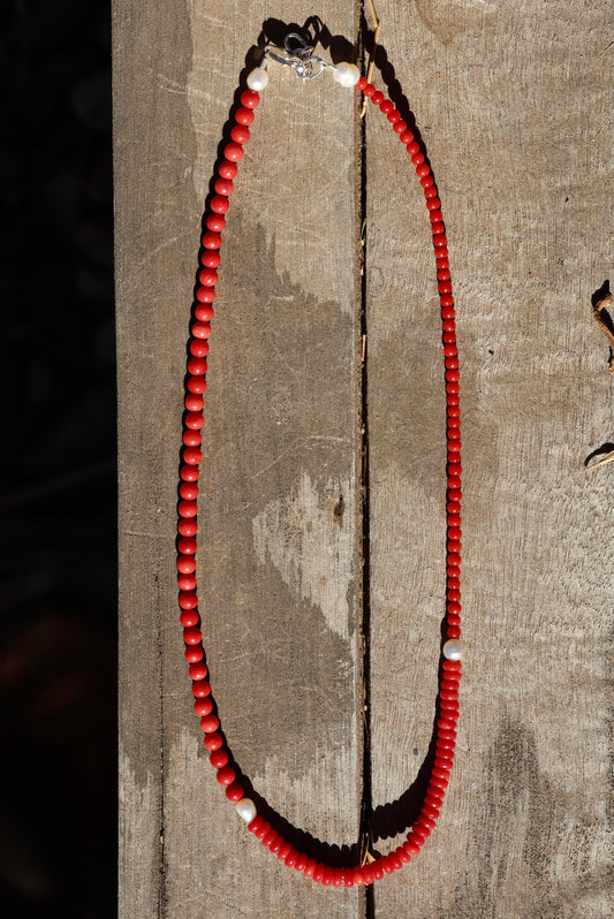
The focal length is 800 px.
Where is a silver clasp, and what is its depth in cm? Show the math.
Position in the image: (297, 57)
Edges: (266, 45), (333, 69)
Span in pixels = sqrt((333 - 266)^2 + (69 - 45)^2) = 71 px
Actual span ≈ 1.6 cm
Distance = focal length * actual span / span in pixels = 800 * 1.6 / 71 = 18.0 cm
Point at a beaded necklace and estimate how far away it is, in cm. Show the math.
Position in the image: (189, 483)
Edges: (293, 33), (339, 886)
Span in pixels = sqrt((339 - 293)^2 + (886 - 33)^2) = 854 px
Actual span ≈ 19.9 cm
Distance = focal length * actual span / span in pixels = 800 * 19.9 / 854 = 18.6 cm
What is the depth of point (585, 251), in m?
0.20
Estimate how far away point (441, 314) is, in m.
0.20
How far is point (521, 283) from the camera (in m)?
0.20
